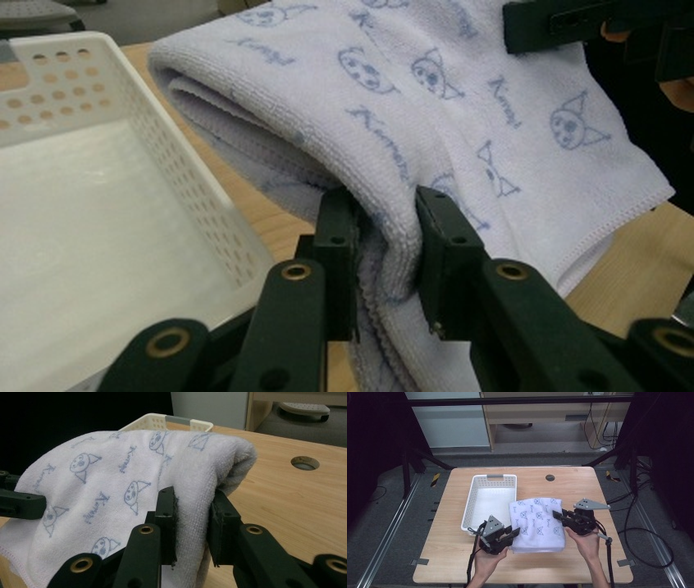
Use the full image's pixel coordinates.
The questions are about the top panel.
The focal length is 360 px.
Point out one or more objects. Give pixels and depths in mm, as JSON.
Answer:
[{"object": "basket", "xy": [99, 221], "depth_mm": 268}, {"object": "folded cloth", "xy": [386, 237], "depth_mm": 90}]

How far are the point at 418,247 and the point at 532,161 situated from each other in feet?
0.35

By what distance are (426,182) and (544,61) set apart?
131 millimetres

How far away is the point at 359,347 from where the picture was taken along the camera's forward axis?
0.308 feet

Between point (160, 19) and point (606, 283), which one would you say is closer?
point (606, 283)

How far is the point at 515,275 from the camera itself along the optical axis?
0.07 metres

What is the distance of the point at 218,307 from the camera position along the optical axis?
155 mm

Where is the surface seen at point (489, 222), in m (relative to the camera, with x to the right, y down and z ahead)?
(0.047, 0.009, 0.117)

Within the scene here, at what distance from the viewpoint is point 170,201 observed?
29.0cm

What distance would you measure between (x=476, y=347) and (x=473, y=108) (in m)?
0.12

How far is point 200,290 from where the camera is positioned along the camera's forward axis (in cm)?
24.4

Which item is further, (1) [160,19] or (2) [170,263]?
(1) [160,19]

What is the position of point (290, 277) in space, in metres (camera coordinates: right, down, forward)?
(-0.011, 0.016, 0.070)

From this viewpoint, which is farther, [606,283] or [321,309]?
[606,283]

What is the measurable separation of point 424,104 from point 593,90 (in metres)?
0.11

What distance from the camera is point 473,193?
0.12 m

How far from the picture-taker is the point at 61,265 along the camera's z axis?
24.1 centimetres

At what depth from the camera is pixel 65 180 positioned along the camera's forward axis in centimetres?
28.9
